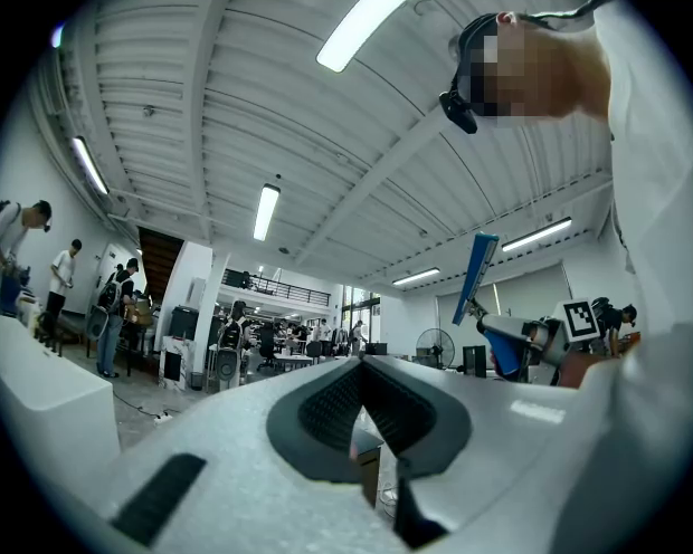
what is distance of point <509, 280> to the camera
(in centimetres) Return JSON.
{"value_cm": 312}
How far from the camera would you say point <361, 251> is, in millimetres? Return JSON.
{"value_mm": 3372}
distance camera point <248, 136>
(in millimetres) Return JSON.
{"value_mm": 1303}
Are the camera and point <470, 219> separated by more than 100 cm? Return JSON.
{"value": true}
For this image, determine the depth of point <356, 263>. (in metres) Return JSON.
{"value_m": 3.87}
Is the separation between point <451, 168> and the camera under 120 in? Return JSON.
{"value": true}
